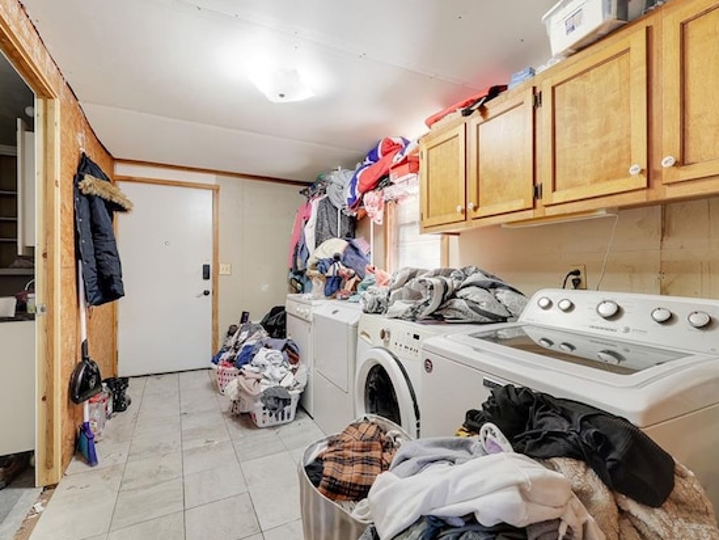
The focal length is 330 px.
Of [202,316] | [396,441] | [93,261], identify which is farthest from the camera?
[202,316]

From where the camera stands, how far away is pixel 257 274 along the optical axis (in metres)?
3.84

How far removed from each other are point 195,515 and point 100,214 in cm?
192

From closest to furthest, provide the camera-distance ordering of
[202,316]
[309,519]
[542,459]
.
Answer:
[542,459] < [309,519] < [202,316]

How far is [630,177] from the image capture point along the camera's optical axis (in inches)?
44.2

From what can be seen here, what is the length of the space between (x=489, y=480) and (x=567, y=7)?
5.07 feet

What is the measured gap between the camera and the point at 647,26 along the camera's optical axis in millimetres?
1075

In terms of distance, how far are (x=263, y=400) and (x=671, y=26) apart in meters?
2.63

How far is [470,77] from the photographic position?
186 centimetres

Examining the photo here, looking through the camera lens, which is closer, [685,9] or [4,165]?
[685,9]

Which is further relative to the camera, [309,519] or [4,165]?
[4,165]

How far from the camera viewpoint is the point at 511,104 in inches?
59.0

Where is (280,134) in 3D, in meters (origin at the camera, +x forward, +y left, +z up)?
(2.60, 0.64, 1.08)

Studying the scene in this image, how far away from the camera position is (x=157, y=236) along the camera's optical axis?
335 centimetres

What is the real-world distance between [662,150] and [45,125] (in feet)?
8.71

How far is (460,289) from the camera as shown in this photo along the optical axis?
1.68m

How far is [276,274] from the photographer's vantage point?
3.95 metres

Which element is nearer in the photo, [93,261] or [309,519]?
[309,519]

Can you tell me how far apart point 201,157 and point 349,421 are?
2745mm

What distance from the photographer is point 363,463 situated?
3.34 feet

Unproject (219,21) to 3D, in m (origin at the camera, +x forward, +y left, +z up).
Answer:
(1.39, 0.61, 1.07)

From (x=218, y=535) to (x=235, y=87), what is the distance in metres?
2.28

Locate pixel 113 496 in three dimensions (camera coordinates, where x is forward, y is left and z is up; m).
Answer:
(1.61, 1.24, -1.14)
